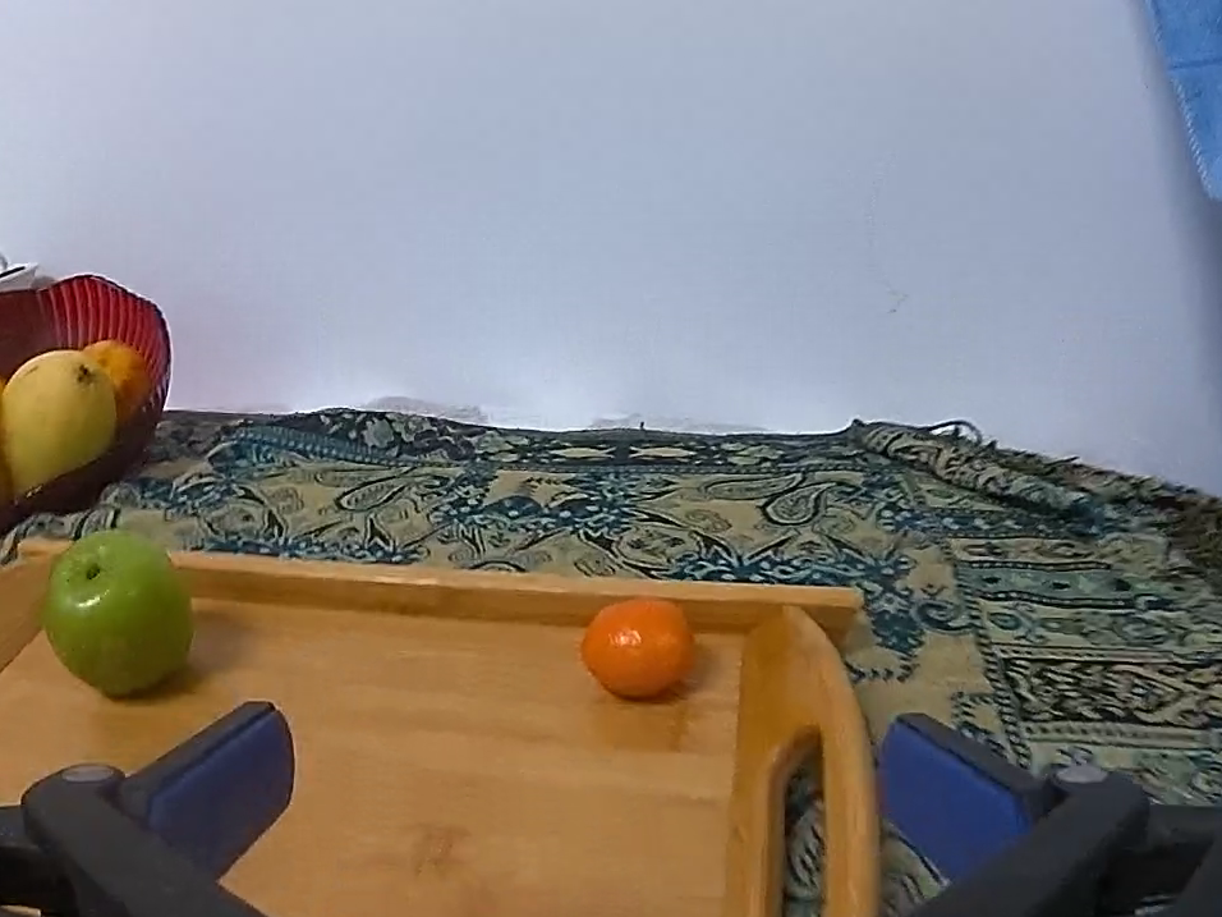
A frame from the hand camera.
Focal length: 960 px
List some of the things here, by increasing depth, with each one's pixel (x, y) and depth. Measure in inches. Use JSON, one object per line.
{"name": "green apple", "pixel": [116, 613], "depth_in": 12.2}
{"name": "orange fruit", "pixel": [638, 647], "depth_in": 12.3}
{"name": "yellow pear", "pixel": [59, 413], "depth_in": 19.0}
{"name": "orange fruit", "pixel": [129, 374], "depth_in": 21.5}

